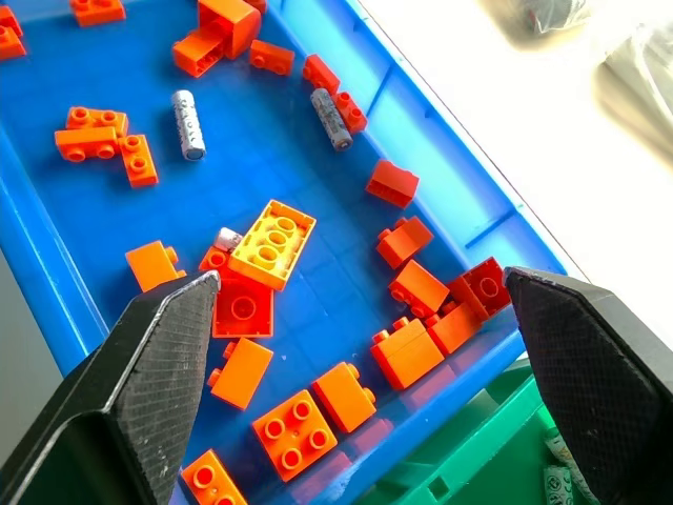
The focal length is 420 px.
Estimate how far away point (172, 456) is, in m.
0.071
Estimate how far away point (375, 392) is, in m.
0.215
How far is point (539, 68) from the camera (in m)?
0.386
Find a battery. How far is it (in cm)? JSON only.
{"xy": [192, 146], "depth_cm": 23.6}
